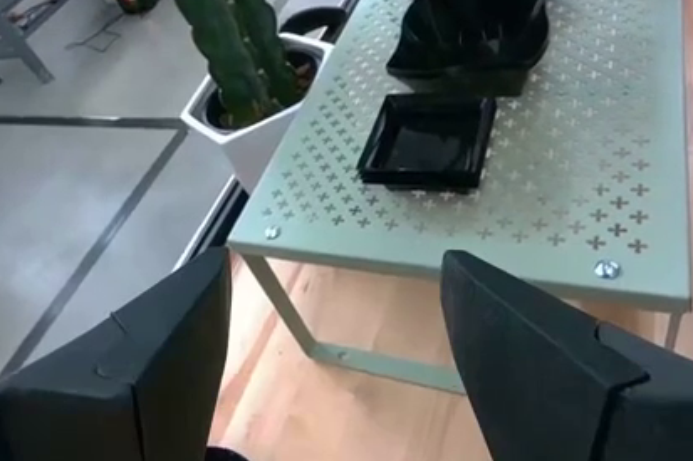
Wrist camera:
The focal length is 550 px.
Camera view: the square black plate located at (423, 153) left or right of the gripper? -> right
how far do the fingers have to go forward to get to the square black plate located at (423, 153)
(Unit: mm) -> 185
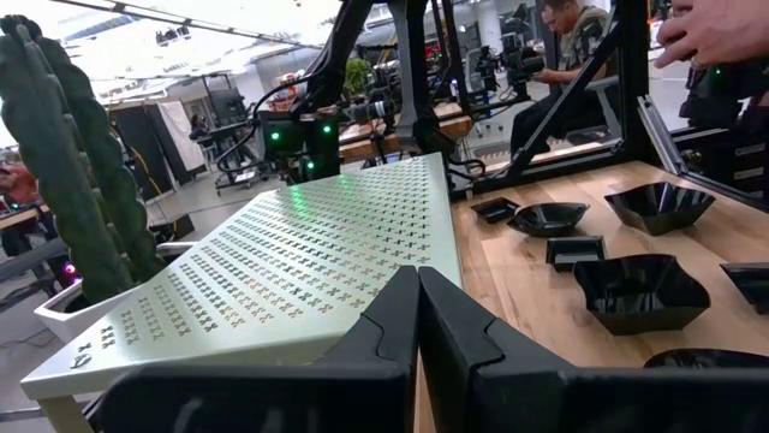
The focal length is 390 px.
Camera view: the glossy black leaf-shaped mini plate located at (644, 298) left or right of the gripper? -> right
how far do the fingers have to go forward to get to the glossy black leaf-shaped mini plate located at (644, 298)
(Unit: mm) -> 285
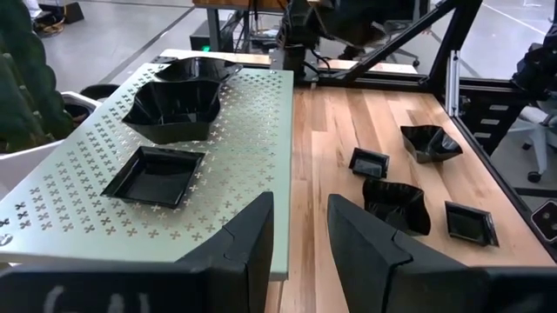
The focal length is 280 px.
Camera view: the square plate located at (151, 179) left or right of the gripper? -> left
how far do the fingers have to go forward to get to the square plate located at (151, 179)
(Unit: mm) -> 126
